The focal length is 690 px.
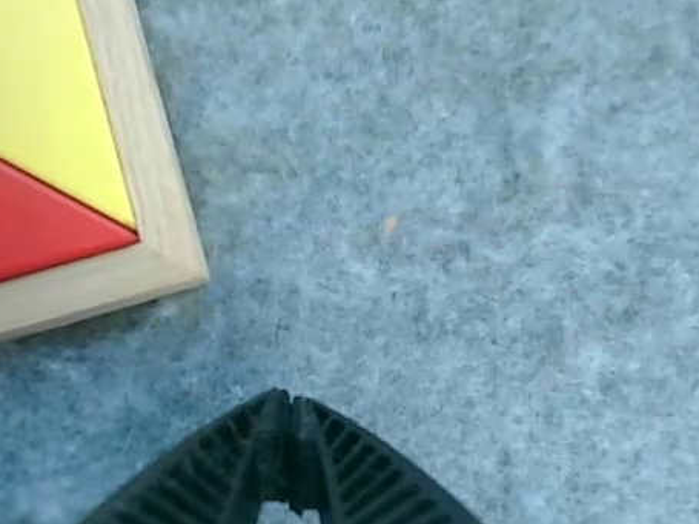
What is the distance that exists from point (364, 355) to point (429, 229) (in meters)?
0.03

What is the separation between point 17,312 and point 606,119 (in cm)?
12.3

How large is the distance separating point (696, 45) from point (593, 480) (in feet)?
0.30

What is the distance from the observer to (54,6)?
13.9 centimetres

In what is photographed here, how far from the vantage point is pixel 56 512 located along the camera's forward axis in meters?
0.13

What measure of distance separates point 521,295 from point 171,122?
0.08m

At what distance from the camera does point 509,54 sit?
14.9 centimetres

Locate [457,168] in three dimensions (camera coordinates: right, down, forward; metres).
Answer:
(0.022, -0.019, 0.144)

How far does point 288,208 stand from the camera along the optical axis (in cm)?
14.2

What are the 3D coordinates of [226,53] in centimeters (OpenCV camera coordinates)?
(-2.6, -4.4, 14.7)

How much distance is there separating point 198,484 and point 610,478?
82 mm

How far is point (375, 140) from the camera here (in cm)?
14.5

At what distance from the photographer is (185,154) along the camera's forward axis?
14.3 centimetres

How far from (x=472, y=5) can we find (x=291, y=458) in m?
0.10

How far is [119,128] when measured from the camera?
0.442ft

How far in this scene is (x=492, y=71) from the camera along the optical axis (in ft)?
0.49

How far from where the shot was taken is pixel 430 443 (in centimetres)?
13.5

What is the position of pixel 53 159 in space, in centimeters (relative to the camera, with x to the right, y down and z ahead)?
(-5.7, -2.0, 13.2)
